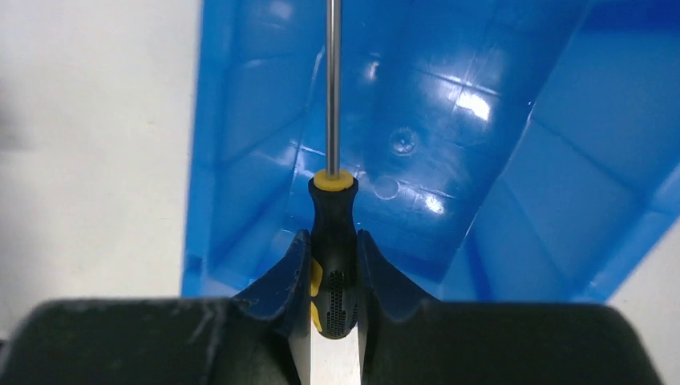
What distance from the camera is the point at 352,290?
0.137 metres

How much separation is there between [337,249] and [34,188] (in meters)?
0.323

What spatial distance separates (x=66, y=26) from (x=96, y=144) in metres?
0.085

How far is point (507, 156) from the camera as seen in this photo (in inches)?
8.14

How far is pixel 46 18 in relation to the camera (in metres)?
0.239

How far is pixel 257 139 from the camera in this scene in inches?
6.33

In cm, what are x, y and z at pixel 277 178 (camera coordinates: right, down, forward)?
(-3.8, -1.0, 20.9)

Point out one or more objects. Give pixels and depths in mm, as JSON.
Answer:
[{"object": "thin metal shaft", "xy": [333, 79], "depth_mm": 115}]

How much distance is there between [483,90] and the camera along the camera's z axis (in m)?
0.196

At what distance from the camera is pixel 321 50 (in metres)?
0.206

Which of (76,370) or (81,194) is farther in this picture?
(81,194)

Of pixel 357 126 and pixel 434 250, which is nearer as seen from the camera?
pixel 357 126

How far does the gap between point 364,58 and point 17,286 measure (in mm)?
435

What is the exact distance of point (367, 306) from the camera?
69 millimetres

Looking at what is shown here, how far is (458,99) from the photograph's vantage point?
201 mm

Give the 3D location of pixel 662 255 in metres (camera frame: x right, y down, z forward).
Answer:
(0.204, 0.038, 0.217)

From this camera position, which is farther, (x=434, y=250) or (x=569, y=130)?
(x=434, y=250)

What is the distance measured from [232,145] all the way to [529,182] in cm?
14.4
